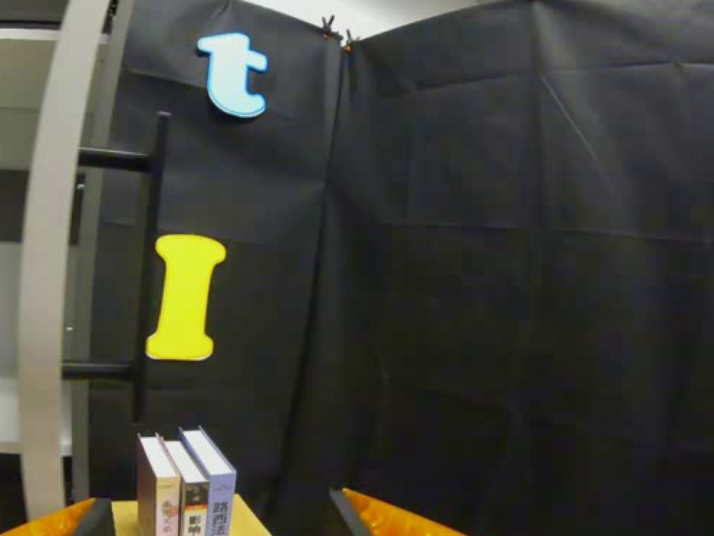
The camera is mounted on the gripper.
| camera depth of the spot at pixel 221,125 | 108.0 centimeters |
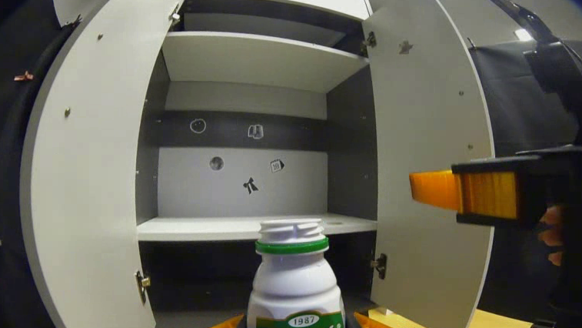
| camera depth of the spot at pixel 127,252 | 27.3 centimeters |
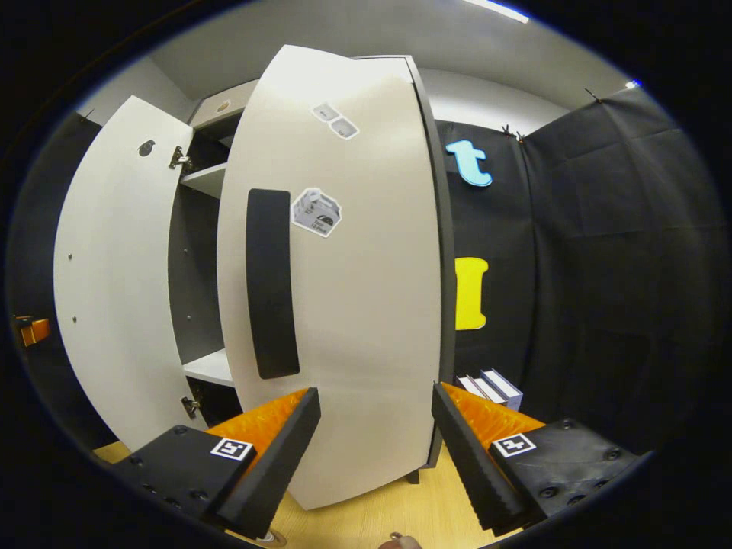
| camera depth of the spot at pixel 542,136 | 77.5 centimeters |
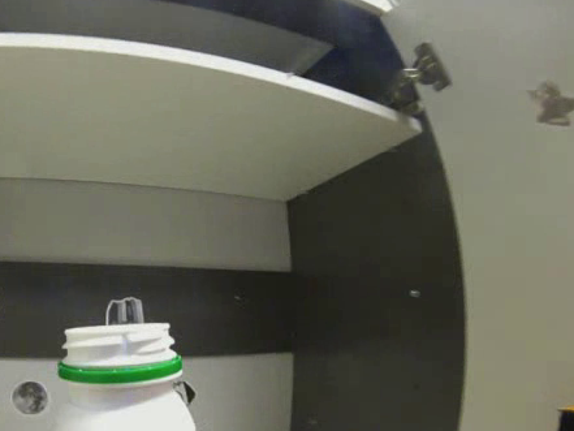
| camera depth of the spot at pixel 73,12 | 36.8 centimeters |
